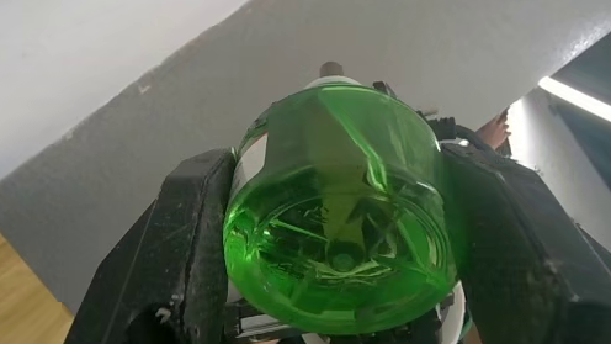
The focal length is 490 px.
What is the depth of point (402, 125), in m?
0.090
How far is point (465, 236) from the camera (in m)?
0.082
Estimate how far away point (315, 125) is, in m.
0.088
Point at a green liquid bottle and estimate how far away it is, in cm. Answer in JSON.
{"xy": [338, 248], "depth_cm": 8.3}
